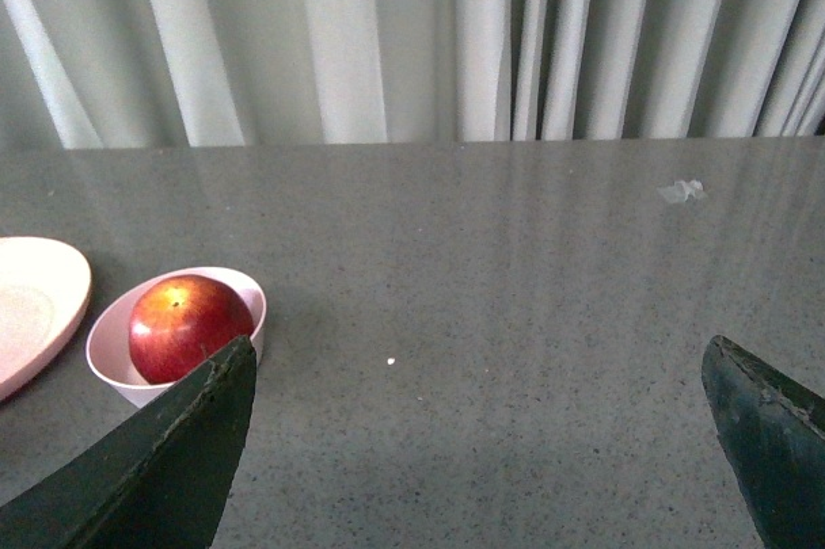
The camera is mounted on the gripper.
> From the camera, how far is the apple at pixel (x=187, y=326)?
roughly 33.9 cm
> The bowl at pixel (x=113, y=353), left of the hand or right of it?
left
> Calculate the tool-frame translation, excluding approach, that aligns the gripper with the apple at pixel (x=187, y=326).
16.4 cm to the left and 15.2 cm down
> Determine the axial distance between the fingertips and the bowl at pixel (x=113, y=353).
roughly 21.3 cm
